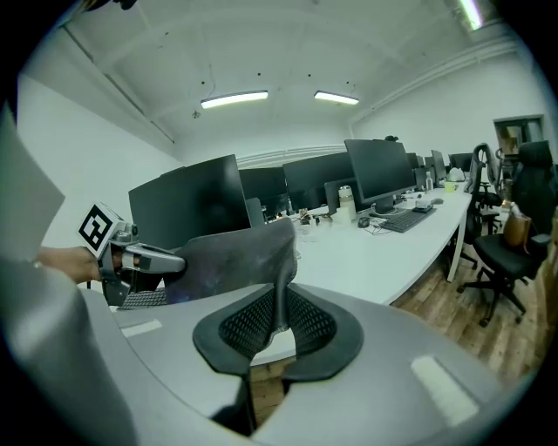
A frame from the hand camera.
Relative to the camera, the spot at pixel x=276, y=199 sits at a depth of 1039 millimetres.
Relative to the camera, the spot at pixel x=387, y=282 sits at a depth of 234 millimetres.
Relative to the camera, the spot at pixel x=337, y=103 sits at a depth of 2845 millimetres.
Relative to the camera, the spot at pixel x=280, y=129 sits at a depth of 3221 millimetres.
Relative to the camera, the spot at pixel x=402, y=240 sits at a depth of 365 millimetres.
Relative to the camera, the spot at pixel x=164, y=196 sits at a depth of 421 millimetres.
